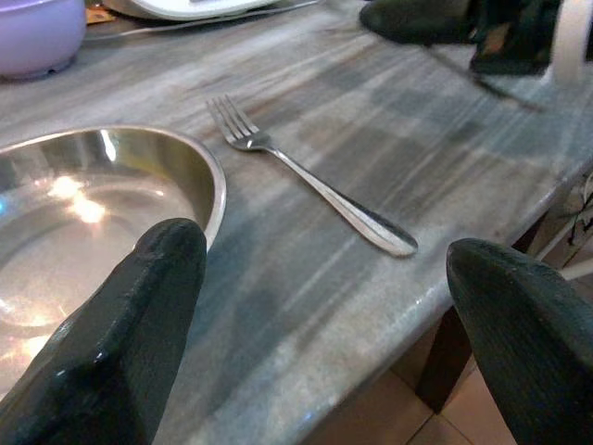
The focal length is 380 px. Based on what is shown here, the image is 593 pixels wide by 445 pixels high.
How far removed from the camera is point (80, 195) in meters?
0.19

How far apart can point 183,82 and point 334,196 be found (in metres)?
0.20

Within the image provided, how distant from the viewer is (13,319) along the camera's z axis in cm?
14.8

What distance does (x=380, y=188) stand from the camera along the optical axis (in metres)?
0.19

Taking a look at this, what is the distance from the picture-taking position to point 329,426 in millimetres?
122

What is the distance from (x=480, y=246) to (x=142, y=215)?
0.15 metres

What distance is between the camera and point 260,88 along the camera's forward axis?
11.48 inches

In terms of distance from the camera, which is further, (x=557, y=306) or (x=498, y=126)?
(x=498, y=126)

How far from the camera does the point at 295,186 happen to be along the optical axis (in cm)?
19.9

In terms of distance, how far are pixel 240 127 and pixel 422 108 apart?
12.1 cm

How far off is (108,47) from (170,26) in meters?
0.07

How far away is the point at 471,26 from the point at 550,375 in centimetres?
18.8

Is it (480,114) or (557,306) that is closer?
(557,306)

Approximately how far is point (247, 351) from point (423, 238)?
0.291 ft

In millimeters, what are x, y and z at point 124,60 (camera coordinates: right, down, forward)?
(-173, -156, 362)

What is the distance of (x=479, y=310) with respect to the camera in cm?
8.5

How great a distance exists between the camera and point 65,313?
14.9cm

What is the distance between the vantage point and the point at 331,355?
5.17 inches

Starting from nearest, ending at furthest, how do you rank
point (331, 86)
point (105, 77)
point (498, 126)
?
point (498, 126) → point (331, 86) → point (105, 77)

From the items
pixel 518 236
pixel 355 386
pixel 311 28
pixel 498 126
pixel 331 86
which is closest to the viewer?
pixel 355 386

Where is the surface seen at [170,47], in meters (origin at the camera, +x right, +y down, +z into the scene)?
(-0.135, -0.176, 0.380)

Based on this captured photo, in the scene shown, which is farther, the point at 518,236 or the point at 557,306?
the point at 518,236

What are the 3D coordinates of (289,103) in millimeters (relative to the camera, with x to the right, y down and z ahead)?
(-9, -84, 269)
